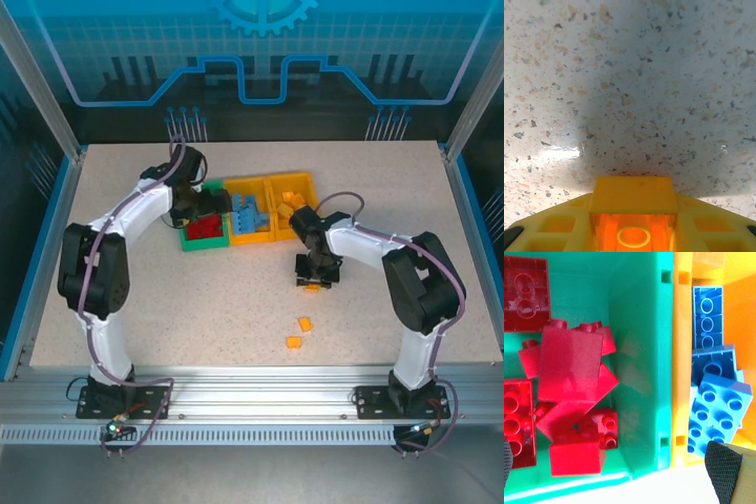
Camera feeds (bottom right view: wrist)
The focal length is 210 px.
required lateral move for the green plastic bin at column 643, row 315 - Right
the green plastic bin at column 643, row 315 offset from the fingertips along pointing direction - 56 millimetres
